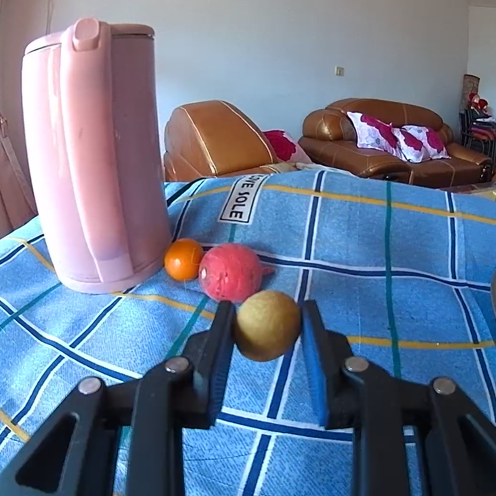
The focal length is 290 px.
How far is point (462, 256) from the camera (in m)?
0.259
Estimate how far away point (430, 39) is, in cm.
267.0
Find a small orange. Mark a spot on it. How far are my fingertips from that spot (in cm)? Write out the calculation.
Where the fingertips would meet: pixel (266, 312), depth: about 13.1 cm
Small orange: pixel (183, 259), depth: about 24.6 cm
Ahead = object depth - fingertip depth = 24.6 - 13.1 = 11.5 cm
Right of the fingertips: about -7.3 cm
Down from the fingertips: about -1.4 cm
Total distance = sqrt(ahead^2 + right^2 + down^2) = sqrt(11.5^2 + (-7.3)^2 + (-1.4)^2) = 13.7 cm
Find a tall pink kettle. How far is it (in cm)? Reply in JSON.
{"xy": [94, 153], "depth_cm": 13.4}
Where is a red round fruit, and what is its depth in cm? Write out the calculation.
Position in the image: (231, 271)
Edges: (214, 299), (247, 246)
Apparent size = sqrt((247 - 214)^2 + (299 - 246)^2) = 62 px
Actual size: about 4.9 cm
Depth = focal length * actual size / apparent size = 290 * 4.9 / 62 = 22.9 cm
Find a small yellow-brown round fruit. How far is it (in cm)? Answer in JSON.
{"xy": [267, 324], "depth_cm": 10.5}
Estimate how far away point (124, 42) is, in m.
0.156
